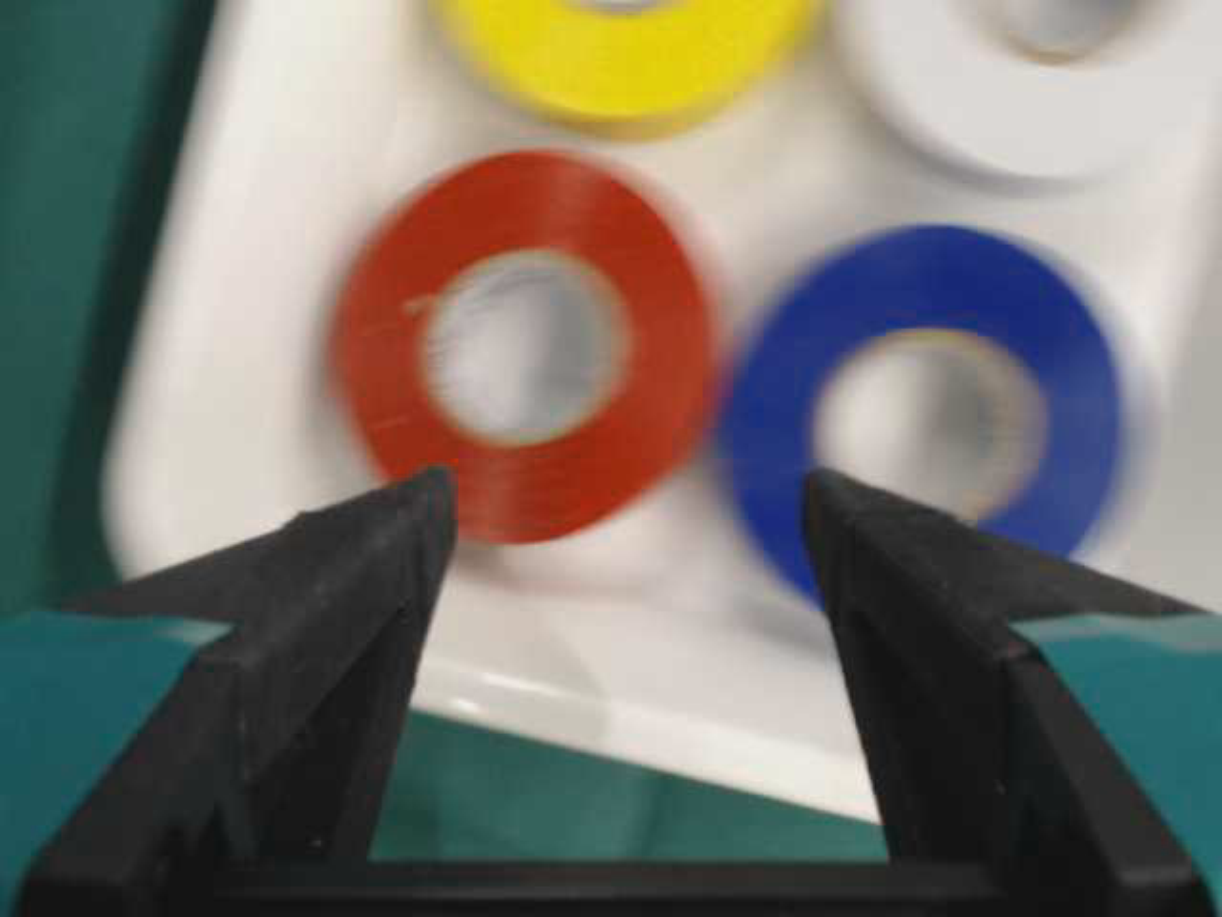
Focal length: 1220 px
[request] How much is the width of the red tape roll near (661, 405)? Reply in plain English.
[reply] Around 72 millimeters, I'd say.
